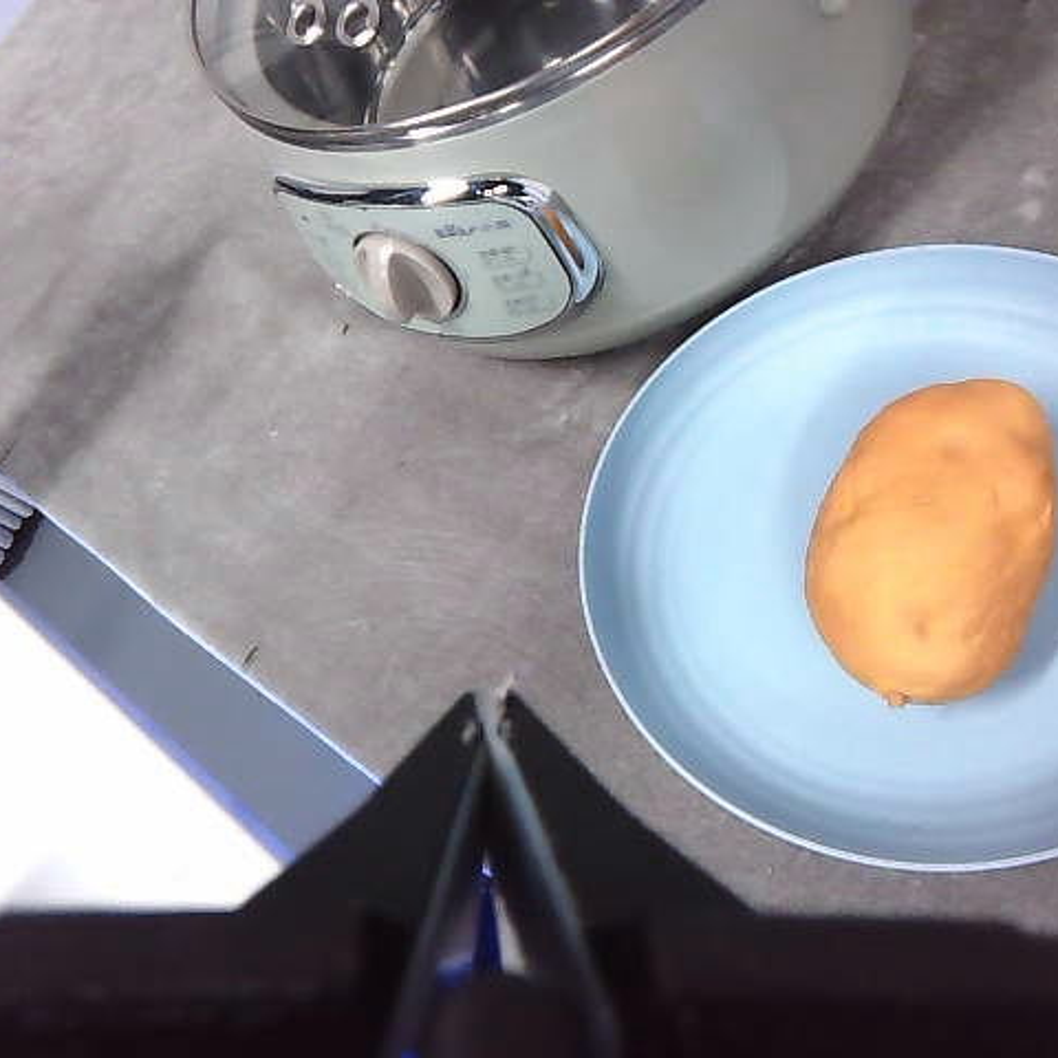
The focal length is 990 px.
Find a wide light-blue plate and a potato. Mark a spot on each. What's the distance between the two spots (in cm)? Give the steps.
Wide light-blue plate: at (1023, 772), depth: about 27.7 cm
Potato: at (935, 527), depth: about 25.9 cm
Gap across the image: about 7.5 cm
Depth gap = 27.7 - 25.9 = 1.8 cm
Straight-line distance = sqrt(gap across the image^2 + depth gap^2) = sqrt(7.5^2 + 1.8^2) = 7.7 cm
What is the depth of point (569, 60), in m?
0.280
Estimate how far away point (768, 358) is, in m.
0.356
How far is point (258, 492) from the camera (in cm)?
44.6
